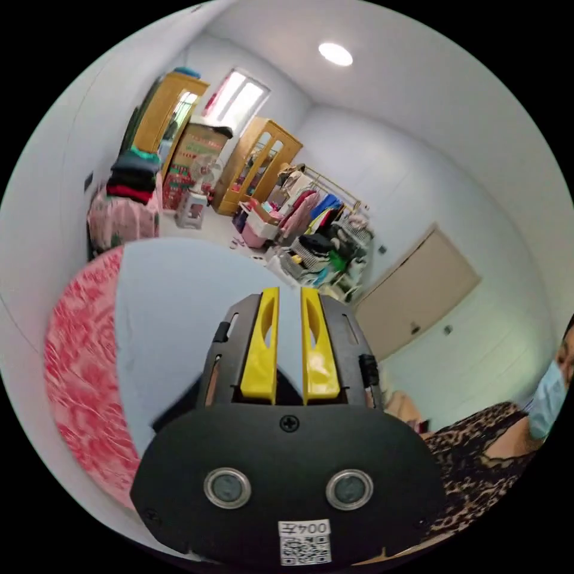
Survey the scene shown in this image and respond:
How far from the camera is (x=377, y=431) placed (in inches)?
1.61

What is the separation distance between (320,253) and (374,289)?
1110 mm

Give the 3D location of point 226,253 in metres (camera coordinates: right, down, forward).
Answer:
(-0.423, -0.257, 1.050)

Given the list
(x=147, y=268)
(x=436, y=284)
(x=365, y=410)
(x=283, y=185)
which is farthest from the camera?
(x=283, y=185)

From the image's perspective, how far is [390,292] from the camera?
2.289 metres

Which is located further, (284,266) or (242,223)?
(242,223)

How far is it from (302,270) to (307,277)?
0.144 meters

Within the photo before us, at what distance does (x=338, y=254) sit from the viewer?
7.007 feet

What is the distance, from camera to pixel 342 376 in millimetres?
67

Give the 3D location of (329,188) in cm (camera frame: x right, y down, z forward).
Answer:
(65.8, -174.0, 249.6)

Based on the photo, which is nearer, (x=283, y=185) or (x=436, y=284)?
(x=436, y=284)

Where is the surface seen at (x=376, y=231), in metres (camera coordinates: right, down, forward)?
(1.304, -0.923, 2.269)

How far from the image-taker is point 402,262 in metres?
2.130

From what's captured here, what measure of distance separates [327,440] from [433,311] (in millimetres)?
2820

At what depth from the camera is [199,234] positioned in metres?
2.212

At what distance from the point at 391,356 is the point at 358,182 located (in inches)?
115.12

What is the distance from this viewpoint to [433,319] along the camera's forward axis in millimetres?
1947

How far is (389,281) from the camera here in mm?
2280

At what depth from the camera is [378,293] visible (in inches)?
94.17

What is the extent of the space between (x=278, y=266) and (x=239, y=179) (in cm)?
218.8

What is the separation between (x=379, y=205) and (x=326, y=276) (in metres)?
1.406

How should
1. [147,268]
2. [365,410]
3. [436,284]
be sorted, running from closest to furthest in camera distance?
[365,410] < [147,268] < [436,284]
